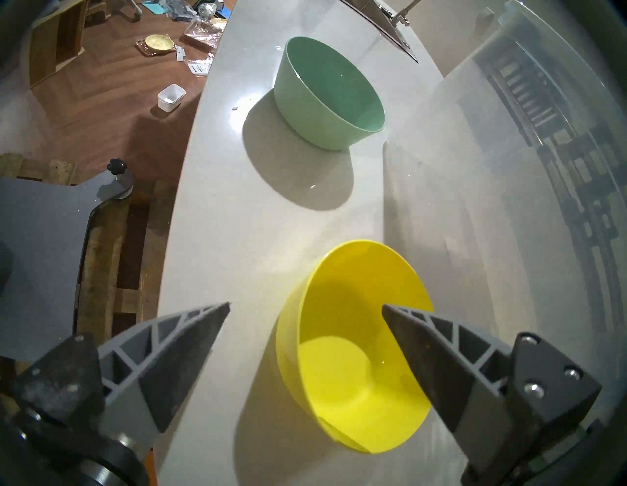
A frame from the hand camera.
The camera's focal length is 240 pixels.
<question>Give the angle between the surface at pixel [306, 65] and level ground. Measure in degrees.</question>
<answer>63°.</answer>
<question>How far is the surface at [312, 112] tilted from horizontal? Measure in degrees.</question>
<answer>75°.</answer>
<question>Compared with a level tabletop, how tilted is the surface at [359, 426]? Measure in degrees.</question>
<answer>76°.</answer>
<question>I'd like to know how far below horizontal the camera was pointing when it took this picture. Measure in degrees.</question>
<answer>49°.</answer>
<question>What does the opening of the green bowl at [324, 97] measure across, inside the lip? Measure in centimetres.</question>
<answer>11.3 cm.</answer>
